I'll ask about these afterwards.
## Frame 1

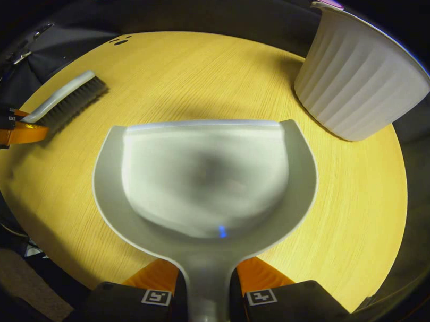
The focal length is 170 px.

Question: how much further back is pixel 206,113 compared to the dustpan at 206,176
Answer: It's 2.7 inches deeper.

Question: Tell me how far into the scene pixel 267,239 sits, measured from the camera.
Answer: About 4.5 inches from the camera.

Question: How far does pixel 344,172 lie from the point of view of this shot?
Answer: Looks like 8.4 inches.

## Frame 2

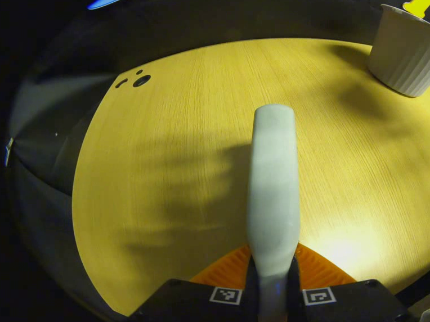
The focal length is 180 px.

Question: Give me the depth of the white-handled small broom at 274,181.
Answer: Roughly 4.0 inches from the viewpoint.

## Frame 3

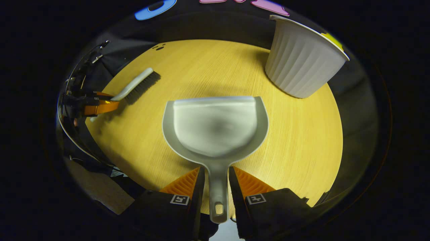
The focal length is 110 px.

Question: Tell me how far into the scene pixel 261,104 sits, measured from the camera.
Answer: Roughly 6.8 inches.

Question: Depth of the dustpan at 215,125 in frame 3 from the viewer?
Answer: 7.2 inches, roughly.

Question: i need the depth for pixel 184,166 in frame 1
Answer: Somewhere near 6.7 inches.

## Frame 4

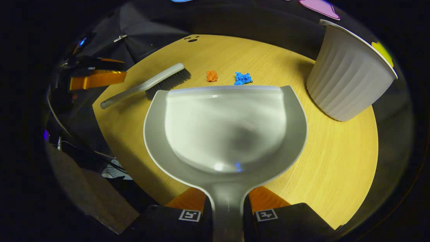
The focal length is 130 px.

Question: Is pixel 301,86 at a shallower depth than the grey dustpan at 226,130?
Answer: no

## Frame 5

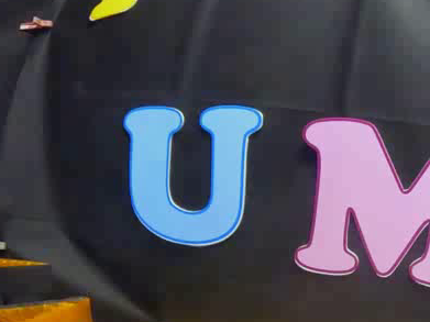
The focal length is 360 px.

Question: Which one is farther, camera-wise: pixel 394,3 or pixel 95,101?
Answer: Looks like pixel 95,101.

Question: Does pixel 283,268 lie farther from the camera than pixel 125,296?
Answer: no

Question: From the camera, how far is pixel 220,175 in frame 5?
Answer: It's about 26.1 inches away.

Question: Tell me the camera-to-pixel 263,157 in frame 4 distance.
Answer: I'd estimate 5.7 inches.

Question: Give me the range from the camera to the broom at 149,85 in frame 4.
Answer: Close to 10.4 inches.

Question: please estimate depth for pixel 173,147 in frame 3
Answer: The depth is 6.1 inches.

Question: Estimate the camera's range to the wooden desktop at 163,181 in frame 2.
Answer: Around 9.3 inches.

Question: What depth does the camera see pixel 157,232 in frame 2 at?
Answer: I'd estimate 8.1 inches.

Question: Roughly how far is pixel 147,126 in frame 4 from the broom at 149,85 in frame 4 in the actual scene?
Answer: It's about 7.0 inches.

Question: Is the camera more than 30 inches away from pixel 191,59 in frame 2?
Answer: no

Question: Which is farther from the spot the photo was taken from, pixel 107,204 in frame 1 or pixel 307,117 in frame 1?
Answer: I think pixel 307,117 in frame 1.

